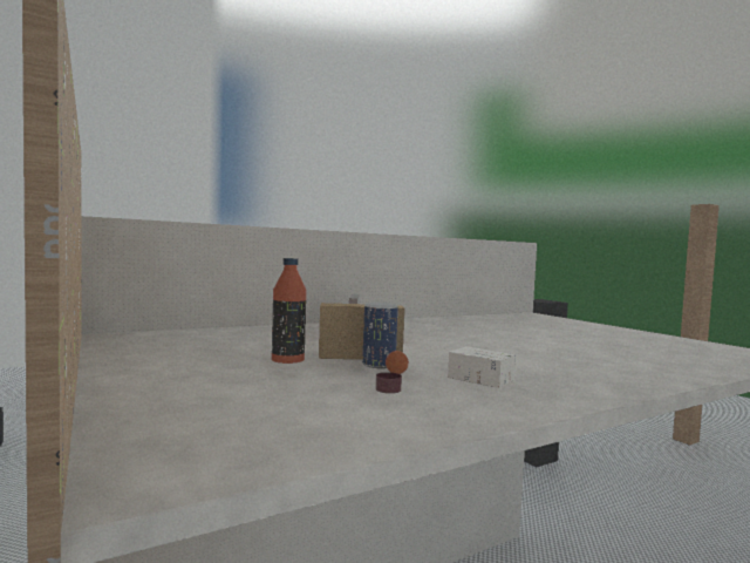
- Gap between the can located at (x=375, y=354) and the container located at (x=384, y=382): 11 cm
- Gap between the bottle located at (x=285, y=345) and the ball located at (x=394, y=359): 18 cm
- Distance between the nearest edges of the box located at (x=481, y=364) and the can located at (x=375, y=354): 11 cm
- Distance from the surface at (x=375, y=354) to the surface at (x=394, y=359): 6 cm
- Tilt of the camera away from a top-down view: 86°
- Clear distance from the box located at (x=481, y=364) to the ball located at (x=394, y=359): 7 cm
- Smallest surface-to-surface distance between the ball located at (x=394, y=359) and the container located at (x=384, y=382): 6 cm
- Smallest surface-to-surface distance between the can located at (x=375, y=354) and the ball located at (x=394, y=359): 2 cm
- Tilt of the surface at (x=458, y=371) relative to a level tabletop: 90°
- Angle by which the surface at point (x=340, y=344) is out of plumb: 0°
